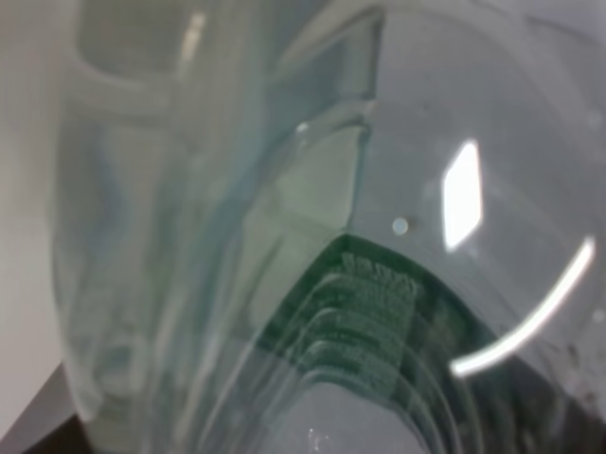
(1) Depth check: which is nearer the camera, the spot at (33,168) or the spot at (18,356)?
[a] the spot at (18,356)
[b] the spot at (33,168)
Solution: [b] the spot at (33,168)
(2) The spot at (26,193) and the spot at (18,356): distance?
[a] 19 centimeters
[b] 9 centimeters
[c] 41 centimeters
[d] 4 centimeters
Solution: [b] 9 centimeters
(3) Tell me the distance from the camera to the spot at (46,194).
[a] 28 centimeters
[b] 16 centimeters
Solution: [a] 28 centimeters
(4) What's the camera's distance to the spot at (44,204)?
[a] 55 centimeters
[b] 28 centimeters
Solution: [b] 28 centimeters
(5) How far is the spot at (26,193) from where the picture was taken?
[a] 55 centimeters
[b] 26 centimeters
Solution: [b] 26 centimeters
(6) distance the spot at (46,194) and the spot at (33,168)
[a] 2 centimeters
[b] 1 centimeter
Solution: [a] 2 centimeters
